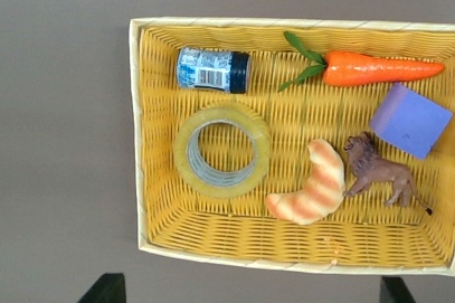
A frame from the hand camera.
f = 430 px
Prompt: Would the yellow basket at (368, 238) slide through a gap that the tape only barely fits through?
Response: no

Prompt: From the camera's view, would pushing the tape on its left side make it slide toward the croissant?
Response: yes

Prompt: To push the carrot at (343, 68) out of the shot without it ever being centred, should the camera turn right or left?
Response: left

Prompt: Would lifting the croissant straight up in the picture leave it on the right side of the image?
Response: yes

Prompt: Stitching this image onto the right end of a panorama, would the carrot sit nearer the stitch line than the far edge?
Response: no

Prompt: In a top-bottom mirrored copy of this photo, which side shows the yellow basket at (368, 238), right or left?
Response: right

